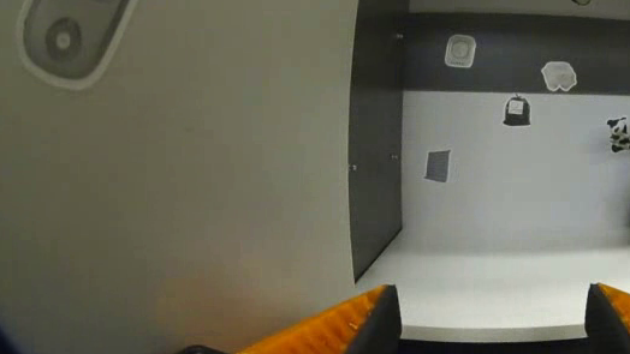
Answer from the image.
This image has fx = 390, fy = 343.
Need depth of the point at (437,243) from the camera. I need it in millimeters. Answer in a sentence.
The point at (437,243) appears at a camera distance of 421 millimetres.
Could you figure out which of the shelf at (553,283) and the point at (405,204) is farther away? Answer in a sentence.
Of the shelf at (553,283) and the point at (405,204), the more distant from the viewpoint is the point at (405,204).
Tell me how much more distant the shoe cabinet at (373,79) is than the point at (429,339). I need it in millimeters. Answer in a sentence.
How much farther the shoe cabinet at (373,79) is than the point at (429,339) from the camera: 108 millimetres.
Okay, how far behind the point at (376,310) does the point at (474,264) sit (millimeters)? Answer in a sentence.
Relative to the camera, the point at (474,264) is deeper than the point at (376,310) by 193 millimetres.
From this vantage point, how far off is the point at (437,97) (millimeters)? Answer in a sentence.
The camera's distance to the point at (437,97) comes out to 454 millimetres.
